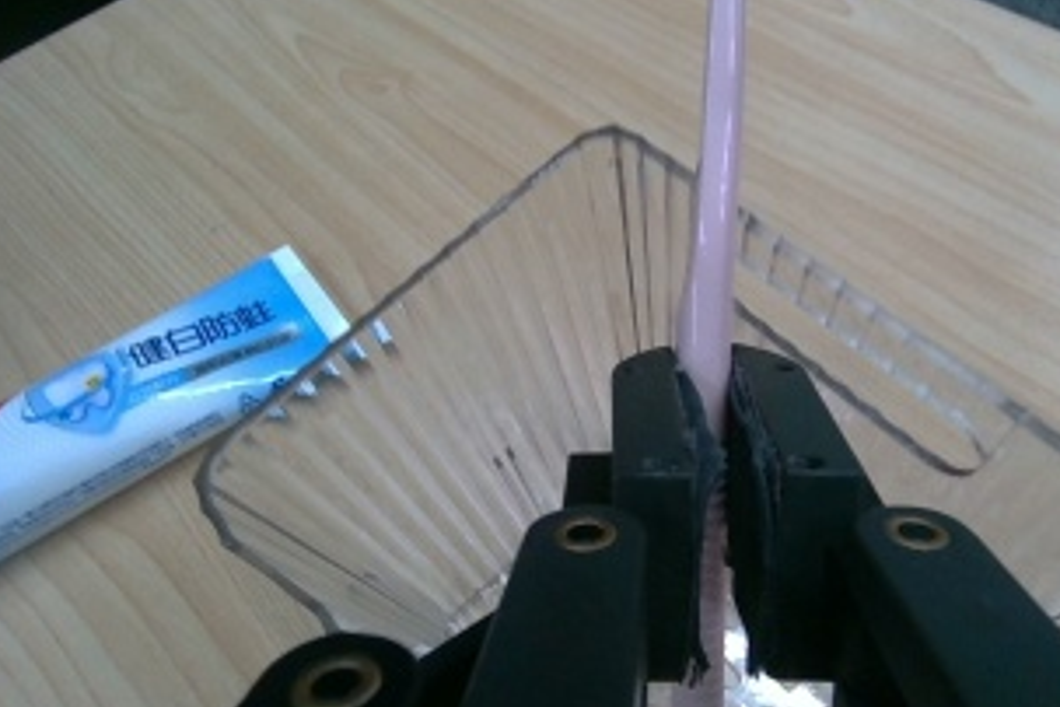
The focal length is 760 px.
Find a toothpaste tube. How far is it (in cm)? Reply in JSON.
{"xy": [57, 446], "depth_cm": 21.5}
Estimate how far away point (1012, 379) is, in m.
0.231
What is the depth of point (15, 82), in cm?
35.0
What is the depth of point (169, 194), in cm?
30.3
